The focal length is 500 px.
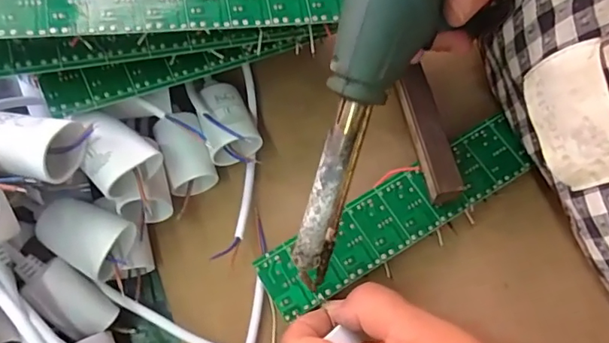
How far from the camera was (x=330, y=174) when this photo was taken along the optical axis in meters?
0.227

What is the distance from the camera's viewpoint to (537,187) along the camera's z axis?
30.1 centimetres

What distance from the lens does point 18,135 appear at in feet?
0.743

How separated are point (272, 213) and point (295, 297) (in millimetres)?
54

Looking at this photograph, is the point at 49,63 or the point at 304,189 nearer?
the point at 49,63

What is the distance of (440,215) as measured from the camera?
11.21 inches

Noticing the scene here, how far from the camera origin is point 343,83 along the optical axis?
0.212 metres

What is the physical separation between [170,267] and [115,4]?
142 mm

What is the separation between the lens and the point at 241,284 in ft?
0.946

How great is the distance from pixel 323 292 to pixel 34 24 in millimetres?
190

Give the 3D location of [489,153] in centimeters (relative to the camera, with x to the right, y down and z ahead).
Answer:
(10.9, -1.0, 29.8)

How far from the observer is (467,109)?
12.38 inches

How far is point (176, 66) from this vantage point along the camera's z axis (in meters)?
0.266

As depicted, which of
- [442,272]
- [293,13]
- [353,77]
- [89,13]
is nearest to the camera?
[353,77]

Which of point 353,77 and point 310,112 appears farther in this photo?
point 310,112

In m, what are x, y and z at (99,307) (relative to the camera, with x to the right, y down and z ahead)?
(-0.106, 0.070, 0.260)

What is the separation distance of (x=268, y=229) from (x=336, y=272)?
1.94 inches

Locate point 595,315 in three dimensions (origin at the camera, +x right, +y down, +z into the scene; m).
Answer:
(0.163, 0.080, 0.282)

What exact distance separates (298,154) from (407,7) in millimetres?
131

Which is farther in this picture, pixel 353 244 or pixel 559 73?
pixel 353 244

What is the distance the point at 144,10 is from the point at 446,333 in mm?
201

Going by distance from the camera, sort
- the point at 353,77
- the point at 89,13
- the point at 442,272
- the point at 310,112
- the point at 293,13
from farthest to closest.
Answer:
the point at 310,112 → the point at 442,272 → the point at 293,13 → the point at 89,13 → the point at 353,77

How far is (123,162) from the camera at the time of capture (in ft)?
0.798
